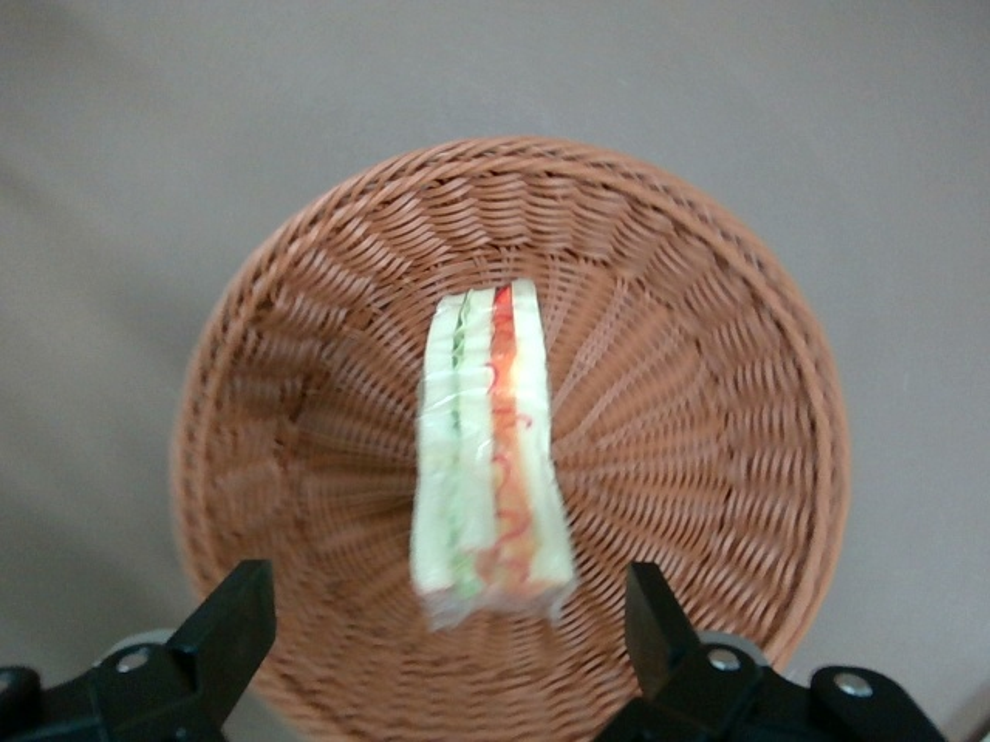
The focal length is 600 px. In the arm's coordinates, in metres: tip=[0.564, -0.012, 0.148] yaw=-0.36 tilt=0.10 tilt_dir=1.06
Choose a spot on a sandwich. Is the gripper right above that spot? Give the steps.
Sandwich: at (488, 456)
Where the gripper would land: (458, 542)
Offset right in the image ≈ 0.009 m
Offset up in the image ≈ 0.022 m
Image right, in the arm's axes = (cos(yaw), sin(yaw)) = (cos(-0.36), sin(-0.36)) = (0.936, -0.352)
Image up, in the arm's axes = (-sin(yaw), cos(yaw)) = (0.352, 0.936)
Move = offset right * image right + offset up * image up = 0.009 * (0.936, -0.352) + 0.022 * (0.352, 0.936) = (0.016, 0.017) m
New position = tip + move = (0.564, -0.012) + (0.016, 0.017) = (0.580, 0.005) m
Distance to move = sqrt(0.016^2 + 0.017^2) = 0.023 m
Lined up (within 0.02 m)? 0.023 >= 0.02, so no
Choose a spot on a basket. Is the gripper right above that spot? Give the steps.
Basket: at (696, 388)
Where the gripper would land: (458, 542)
Offset right in the image ≈ 0.113 m
Offset up in the image ≈ 0.036 m
Image right, in the arm's axes = (cos(yaw), sin(yaw)) = (cos(-0.36), sin(-0.36)) = (0.936, -0.352)
Image up, in the arm's axes = (-sin(yaw), cos(yaw)) = (0.352, 0.936)
Move = offset right * image right + offset up * image up = 0.113 * (0.936, -0.352) + 0.036 * (0.352, 0.936) = (0.118, -0.006) m
New position = tip + move = (0.564, -0.012) + (0.118, -0.006) = (0.682, -0.018) m
Distance to move = sqrt(0.118^2 + (-0.006)^2) = 0.118 m
Lined up (within 0.02 m)? 0.118 >= 0.02, so no
